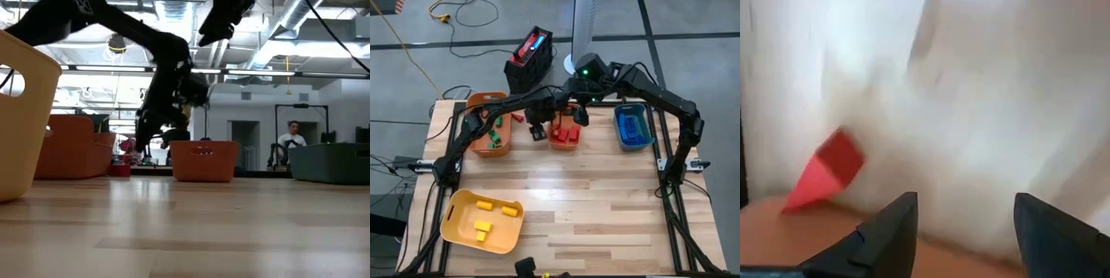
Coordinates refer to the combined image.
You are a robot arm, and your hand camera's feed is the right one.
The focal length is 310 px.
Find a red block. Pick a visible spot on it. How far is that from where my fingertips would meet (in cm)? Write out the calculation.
Where the fingertips would meet: at (968, 206), depth ≈ 11.0 cm
Red block: at (826, 171), depth ≈ 16.2 cm
Forward = object depth - fingertip depth = 16.2 - 11.0 = 5.2 cm
Right of the fingertips ≈ -7.0 cm
Down from the fingertips ≈ -0.9 cm
Total distance = sqrt(forward^2 + right^2 + down^2) = sqrt(5.2^2 + (-7.0)^2 + (-0.9)^2) = 8.8 cm
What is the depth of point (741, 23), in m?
0.157
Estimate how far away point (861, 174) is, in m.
0.205
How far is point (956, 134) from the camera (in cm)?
17.1
